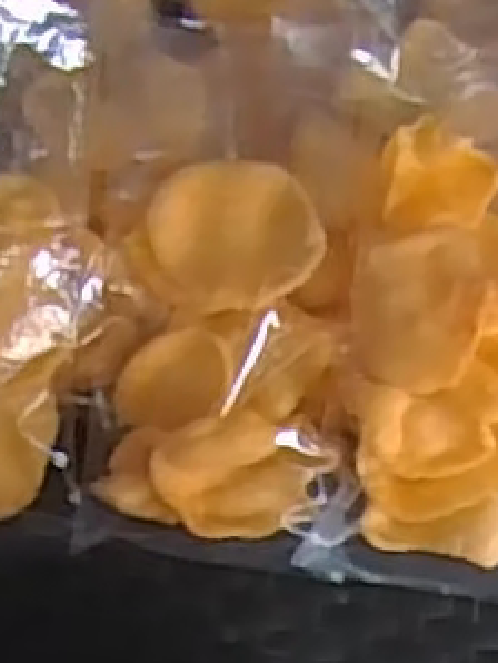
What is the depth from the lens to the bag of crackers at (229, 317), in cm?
48.4
